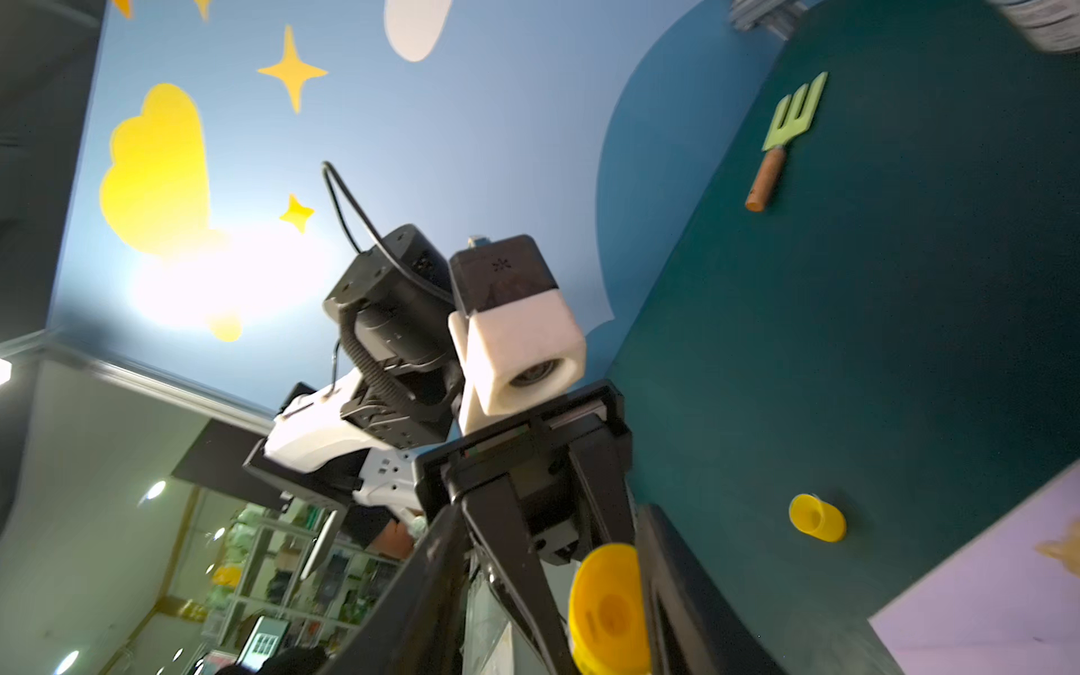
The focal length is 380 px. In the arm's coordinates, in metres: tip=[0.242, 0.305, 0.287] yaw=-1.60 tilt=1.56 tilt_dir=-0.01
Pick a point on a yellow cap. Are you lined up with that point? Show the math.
Yellow cap: at (609, 634)
Spot straight below the gripper: (560, 534)
Gap right in the image ≈ -0.013 m (measured in the arm's xy plane; from this camera angle, the point appears right of the landing spot)
Gap up in the image ≈ -0.010 m
Image right, in the arm's axes = (cos(yaw), sin(yaw)) = (cos(-1.60), sin(-1.60)) = (-0.029, -1.000)
Image up, in the arm's axes = (-sin(yaw), cos(yaw)) = (1.000, -0.029)
Move = gap right × image right + gap up × image up = -0.013 × (-0.029, -1.000) + (-0.010) × (1.000, -0.029) = (-0.010, 0.013) m
Target = tip + move = (0.242, 0.305) + (-0.010, 0.013) = (0.232, 0.318) m
Distance to move = √((-0.010)² + 0.013²) = 0.016 m
Lined up (within 0.02 m)? 0.016 < 0.02, so yes
